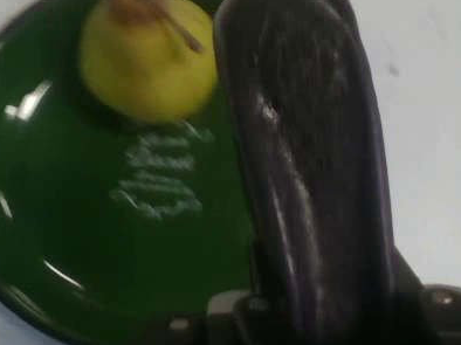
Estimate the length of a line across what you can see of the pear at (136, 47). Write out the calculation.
Physical size ≈ 7.8 cm
Opposite edges: (86, 22), (214, 86)
Apparent size = √((214 - 86)² + (86 - 22)²) = 143 px
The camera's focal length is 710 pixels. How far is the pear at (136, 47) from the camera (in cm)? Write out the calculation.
Depth = focal length × physical size / apparent size = 710 × 7.8 / 143 = 38.7 cm
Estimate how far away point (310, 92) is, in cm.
15.7
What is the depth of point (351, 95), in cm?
15.8
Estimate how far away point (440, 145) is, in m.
0.444
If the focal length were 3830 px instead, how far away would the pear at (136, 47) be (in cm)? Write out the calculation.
Depth = focal length × physical size / apparent size = 3830 × 7.8 / 143 = 208.9 cm
